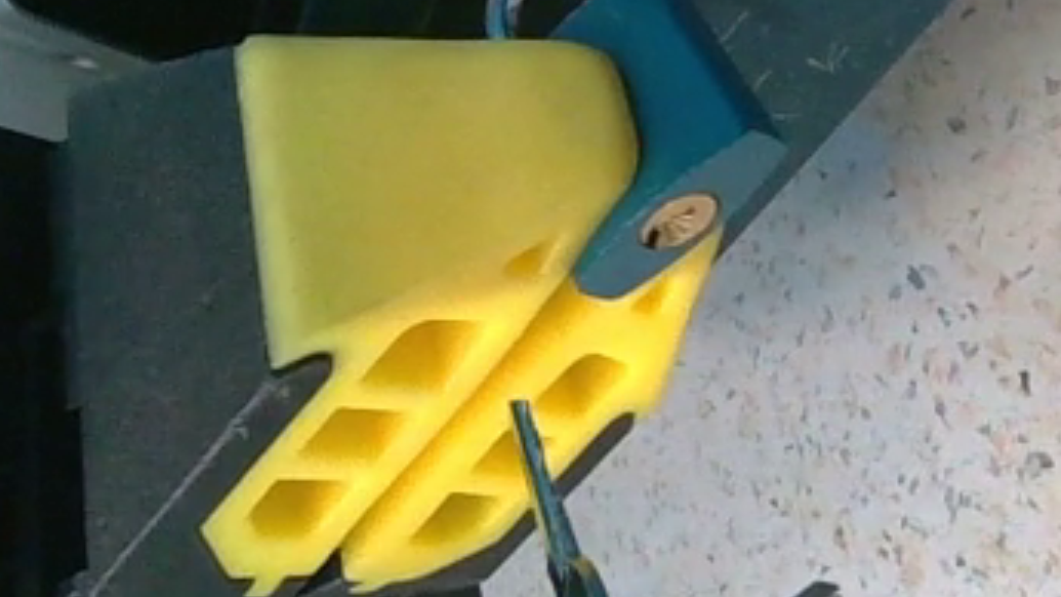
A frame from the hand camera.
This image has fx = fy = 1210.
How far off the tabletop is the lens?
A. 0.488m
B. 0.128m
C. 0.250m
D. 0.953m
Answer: B
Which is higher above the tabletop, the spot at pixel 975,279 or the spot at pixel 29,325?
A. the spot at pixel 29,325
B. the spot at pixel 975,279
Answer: A
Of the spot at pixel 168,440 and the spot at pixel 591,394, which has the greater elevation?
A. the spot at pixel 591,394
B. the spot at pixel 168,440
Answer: B
